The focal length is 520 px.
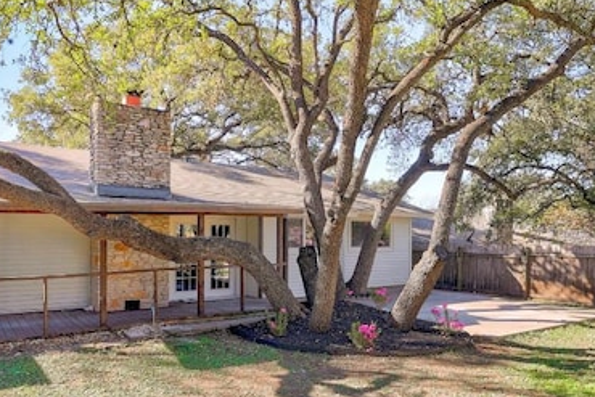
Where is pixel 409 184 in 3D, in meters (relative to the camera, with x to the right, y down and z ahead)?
(2.41, -0.28, 11.63)

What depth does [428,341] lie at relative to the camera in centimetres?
855

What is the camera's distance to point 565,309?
12.8 metres

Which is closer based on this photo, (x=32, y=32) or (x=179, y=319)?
(x=32, y=32)

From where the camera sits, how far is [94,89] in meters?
9.05

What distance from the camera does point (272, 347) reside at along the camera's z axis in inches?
318

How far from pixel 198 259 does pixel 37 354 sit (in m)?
2.71

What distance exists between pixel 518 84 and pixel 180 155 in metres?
14.6

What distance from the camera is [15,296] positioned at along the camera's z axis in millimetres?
10066

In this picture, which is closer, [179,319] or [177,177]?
[179,319]

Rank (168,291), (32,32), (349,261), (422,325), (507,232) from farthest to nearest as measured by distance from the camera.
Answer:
(507,232), (349,261), (168,291), (422,325), (32,32)

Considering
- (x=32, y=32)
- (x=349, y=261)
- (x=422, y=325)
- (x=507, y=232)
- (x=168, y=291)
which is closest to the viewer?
(x=32, y=32)

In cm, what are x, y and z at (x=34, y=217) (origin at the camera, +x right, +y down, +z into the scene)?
(-537, 40, 1037)

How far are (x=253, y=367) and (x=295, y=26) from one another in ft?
23.8

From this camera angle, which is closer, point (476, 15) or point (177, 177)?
point (476, 15)

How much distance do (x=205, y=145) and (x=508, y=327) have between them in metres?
14.4

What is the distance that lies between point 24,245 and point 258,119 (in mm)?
11233

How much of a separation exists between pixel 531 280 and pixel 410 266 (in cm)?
373

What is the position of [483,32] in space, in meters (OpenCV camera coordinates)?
(3.91, -3.47, 11.75)

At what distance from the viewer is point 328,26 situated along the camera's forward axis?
1283 centimetres

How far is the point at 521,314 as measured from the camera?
11959 millimetres

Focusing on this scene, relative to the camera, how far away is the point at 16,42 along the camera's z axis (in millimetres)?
7935

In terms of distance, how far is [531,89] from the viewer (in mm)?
8977
